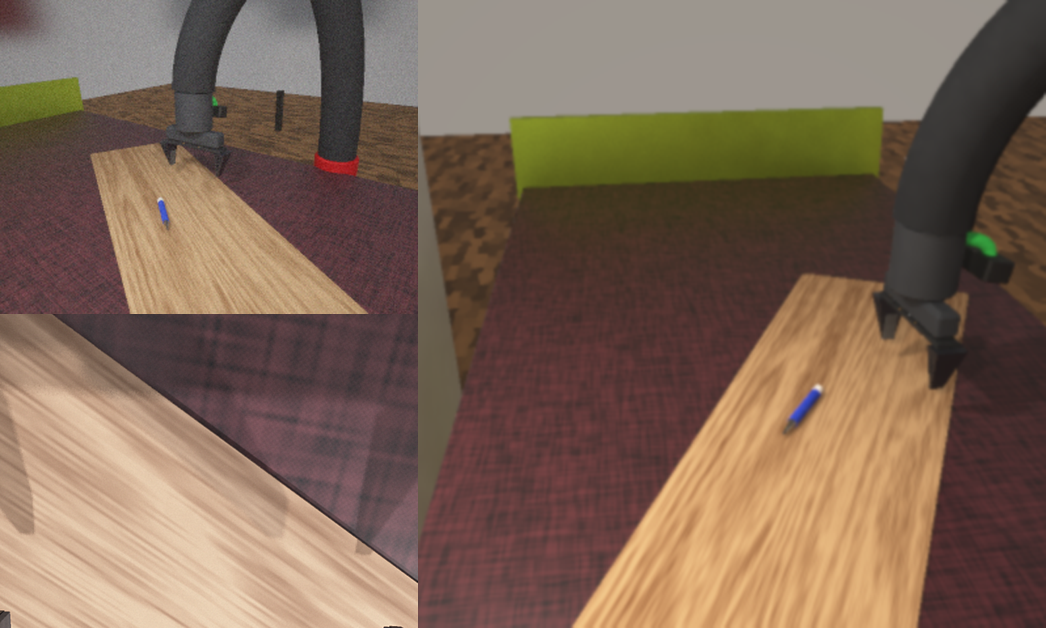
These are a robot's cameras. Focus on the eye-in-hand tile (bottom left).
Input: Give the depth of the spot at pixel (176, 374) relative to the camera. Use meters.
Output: 0.112 meters
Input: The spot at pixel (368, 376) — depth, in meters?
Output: 0.111 meters
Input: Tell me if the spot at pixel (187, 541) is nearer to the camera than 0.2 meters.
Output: yep
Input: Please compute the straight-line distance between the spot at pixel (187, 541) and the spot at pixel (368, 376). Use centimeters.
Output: 7.8 centimeters
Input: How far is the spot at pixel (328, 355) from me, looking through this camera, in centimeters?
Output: 11.0 centimeters
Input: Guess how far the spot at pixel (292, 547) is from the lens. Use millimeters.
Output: 122 millimeters
